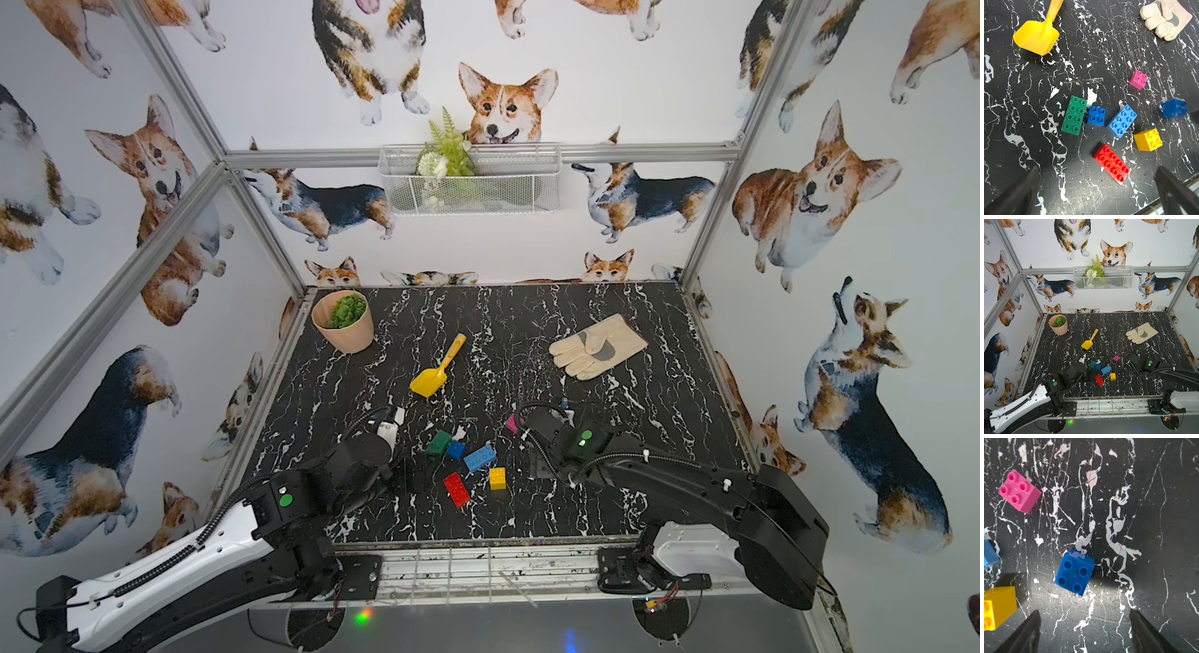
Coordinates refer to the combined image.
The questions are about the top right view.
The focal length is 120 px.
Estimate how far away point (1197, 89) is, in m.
0.373
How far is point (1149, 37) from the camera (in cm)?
37.0
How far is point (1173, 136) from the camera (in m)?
0.296
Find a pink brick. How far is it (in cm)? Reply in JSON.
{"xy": [1138, 79], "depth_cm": 28.3}
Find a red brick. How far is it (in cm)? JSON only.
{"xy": [1111, 163], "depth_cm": 21.2}
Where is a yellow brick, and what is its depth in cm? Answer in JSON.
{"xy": [1148, 139], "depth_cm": 22.8}
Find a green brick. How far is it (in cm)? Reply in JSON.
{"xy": [1074, 115], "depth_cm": 21.5}
